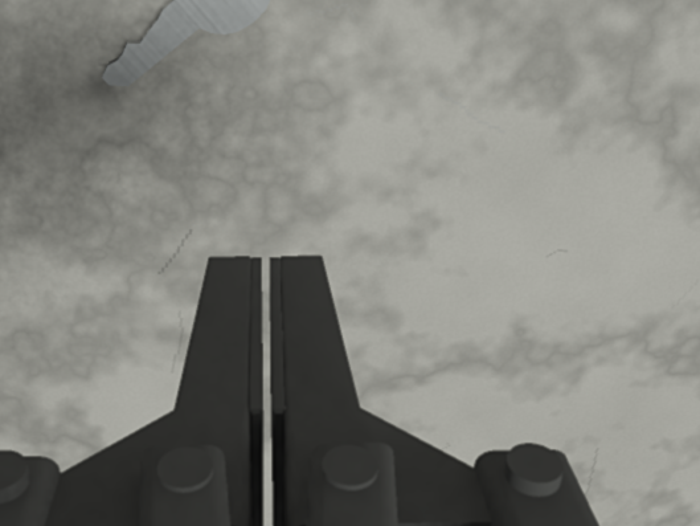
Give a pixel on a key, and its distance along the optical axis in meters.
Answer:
[200, 0], 0.193 meters

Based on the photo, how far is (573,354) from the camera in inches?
10.66

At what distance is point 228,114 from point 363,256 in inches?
2.13

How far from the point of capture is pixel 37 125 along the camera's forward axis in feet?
0.675

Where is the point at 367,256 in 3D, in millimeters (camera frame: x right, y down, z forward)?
(4, -2, 240)

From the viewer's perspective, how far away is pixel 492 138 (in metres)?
0.227

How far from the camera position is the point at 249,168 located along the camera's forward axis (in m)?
0.221

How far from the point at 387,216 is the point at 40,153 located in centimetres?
8.8

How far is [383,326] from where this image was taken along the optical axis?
25.4cm

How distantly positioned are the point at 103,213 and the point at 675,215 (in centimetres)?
15.0

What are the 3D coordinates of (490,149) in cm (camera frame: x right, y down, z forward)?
(3.5, -2.8, 22.8)

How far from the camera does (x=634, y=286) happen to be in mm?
260

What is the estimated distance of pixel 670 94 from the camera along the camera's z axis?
0.747 feet

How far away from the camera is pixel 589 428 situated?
0.289 m
